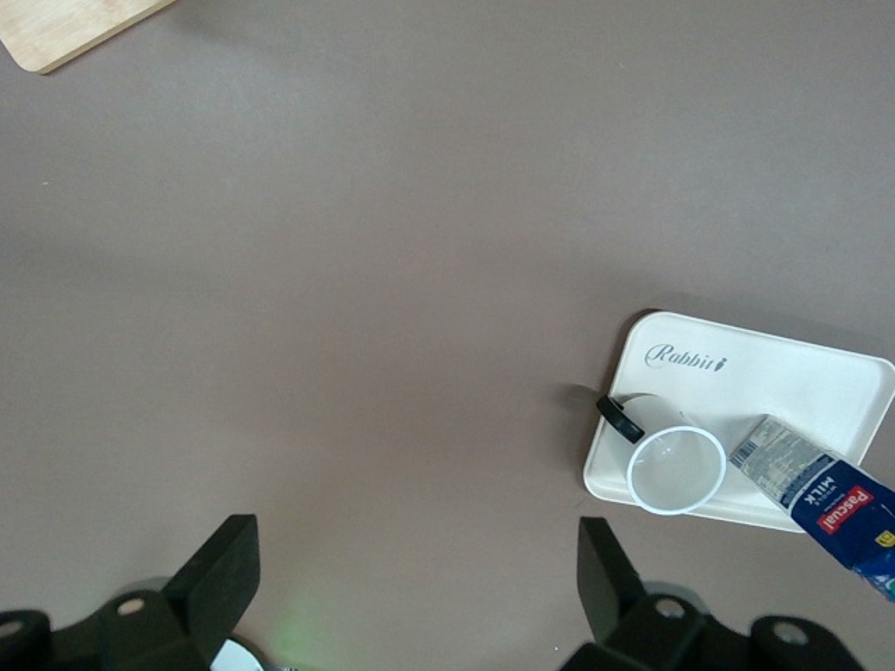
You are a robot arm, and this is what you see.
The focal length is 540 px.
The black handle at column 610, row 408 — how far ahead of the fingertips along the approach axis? 14.1 in
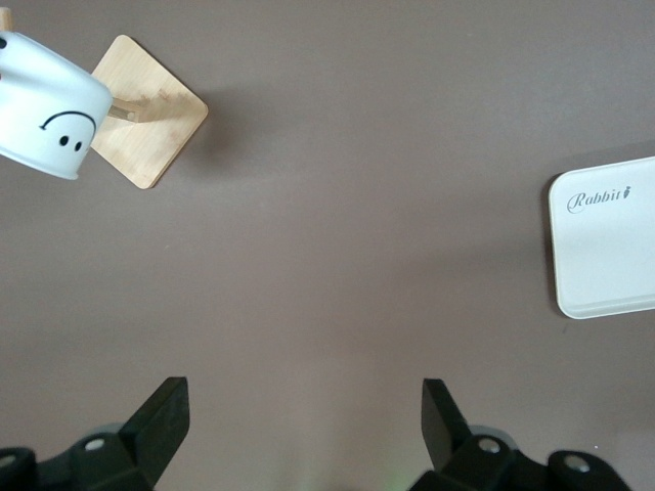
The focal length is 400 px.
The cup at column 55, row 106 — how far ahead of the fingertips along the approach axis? 6.4 in
